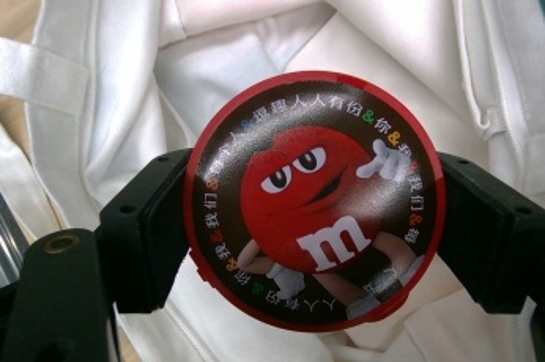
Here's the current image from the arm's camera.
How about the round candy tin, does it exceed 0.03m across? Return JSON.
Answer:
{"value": true}
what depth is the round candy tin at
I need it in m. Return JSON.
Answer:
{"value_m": 0.071}
